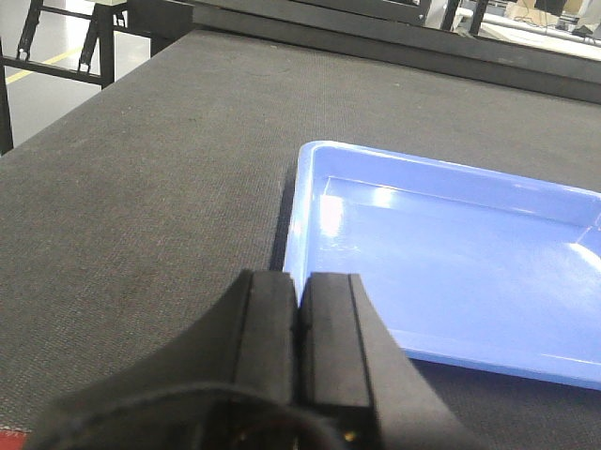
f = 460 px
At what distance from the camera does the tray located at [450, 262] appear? approximately 375mm
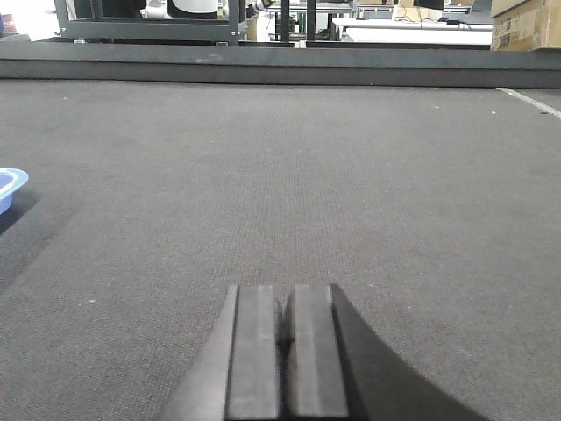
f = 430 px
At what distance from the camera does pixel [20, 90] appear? approximately 956mm
